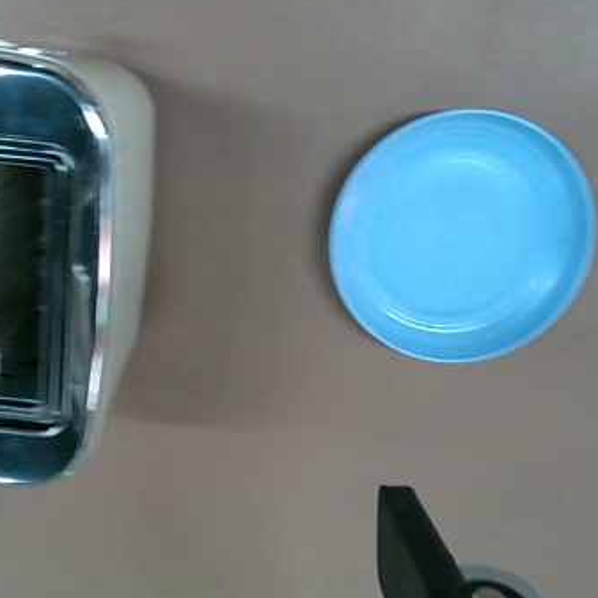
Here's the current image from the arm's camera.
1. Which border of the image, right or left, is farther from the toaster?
right
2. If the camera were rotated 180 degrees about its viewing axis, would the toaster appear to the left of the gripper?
no
